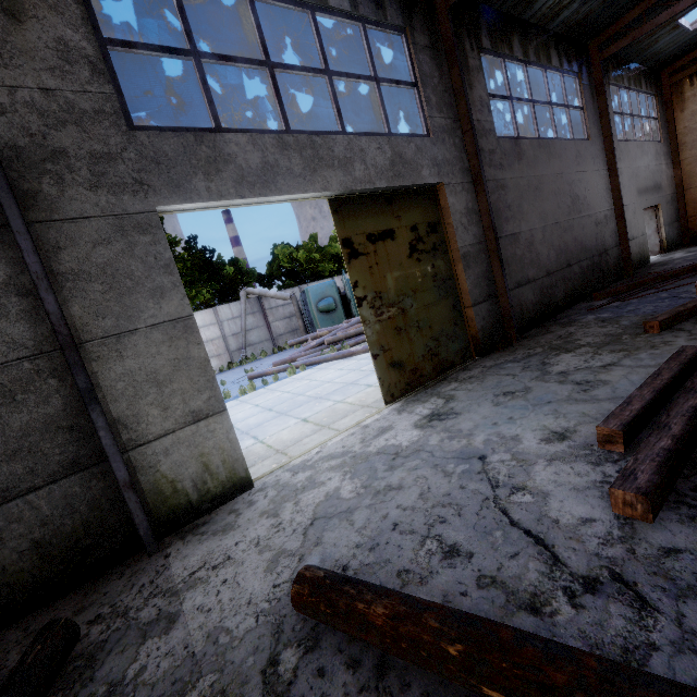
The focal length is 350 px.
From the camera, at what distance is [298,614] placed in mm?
2664

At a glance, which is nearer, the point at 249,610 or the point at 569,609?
the point at 569,609

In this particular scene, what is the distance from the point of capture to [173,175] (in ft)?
14.6

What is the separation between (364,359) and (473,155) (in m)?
6.71

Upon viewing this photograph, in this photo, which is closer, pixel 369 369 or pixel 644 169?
pixel 369 369

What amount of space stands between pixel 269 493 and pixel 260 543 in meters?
0.99

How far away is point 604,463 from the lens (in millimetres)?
3348

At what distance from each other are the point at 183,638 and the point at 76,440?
236 centimetres

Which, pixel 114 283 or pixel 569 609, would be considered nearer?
pixel 569 609

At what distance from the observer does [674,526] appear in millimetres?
2496

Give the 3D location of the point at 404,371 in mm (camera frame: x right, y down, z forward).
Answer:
(1101, 460, 6844)

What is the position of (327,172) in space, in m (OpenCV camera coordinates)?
(-0.35, -2.89, 5.73)

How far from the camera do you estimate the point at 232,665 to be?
2414 millimetres

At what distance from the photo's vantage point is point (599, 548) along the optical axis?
250 centimetres

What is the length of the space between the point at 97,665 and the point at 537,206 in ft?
38.2

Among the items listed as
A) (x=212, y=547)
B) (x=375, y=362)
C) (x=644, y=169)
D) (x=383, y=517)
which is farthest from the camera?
(x=644, y=169)

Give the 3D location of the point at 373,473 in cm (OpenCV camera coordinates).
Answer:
(31, 157, 438)

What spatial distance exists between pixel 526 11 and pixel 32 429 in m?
13.6

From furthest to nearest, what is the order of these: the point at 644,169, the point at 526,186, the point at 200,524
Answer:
the point at 644,169, the point at 526,186, the point at 200,524

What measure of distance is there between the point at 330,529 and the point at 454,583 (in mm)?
1380

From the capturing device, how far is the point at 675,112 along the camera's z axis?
16047 mm

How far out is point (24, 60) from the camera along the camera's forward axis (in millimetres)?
3672

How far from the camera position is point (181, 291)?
445 cm
